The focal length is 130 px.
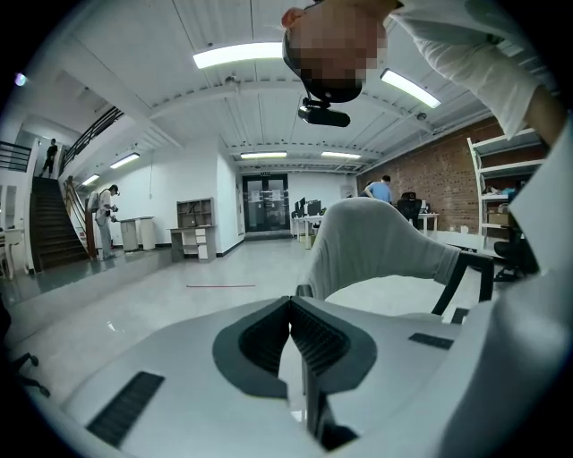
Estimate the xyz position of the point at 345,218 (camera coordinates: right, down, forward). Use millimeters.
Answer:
(180, -37, 392)

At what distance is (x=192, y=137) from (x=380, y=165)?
543.6 centimetres

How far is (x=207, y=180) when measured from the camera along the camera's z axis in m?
2.53

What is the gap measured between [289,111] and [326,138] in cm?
138.5

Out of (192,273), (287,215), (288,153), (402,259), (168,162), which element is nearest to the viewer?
(402,259)

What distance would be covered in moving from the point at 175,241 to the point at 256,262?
6.116ft

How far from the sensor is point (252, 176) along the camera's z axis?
420.1cm

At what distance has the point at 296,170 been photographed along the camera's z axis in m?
4.24

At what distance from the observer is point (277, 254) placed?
283.5cm

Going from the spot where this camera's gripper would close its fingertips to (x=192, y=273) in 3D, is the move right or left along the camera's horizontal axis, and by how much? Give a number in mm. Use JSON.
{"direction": "left", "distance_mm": 1473}

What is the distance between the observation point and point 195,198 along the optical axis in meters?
2.52

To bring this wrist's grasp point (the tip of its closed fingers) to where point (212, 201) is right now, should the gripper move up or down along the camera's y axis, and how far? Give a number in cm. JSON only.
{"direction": "up", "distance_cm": 65.7}

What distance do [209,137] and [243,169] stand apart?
1730 millimetres

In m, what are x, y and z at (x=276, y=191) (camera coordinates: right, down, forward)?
(-0.330, -1.290, 4.329)

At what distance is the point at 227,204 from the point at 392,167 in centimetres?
483.3

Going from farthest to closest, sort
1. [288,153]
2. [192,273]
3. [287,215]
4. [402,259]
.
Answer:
[287,215] → [288,153] → [192,273] → [402,259]

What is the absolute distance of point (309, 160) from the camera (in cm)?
400.1

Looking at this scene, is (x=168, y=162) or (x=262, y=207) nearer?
(x=168, y=162)

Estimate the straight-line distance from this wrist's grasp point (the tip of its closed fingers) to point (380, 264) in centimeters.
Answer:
40.4

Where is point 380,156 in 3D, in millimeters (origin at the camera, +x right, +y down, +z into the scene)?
(3043, -2435, 3520)

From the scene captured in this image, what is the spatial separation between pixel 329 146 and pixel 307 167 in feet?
3.40

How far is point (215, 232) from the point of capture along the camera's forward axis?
2.64 m

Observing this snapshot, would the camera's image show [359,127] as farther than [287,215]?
No

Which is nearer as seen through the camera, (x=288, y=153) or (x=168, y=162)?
(x=168, y=162)

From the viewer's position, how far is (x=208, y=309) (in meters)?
1.02

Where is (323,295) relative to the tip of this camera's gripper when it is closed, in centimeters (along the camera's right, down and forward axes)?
(8.5, 10.7, 19.8)

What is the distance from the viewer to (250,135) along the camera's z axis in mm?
2778
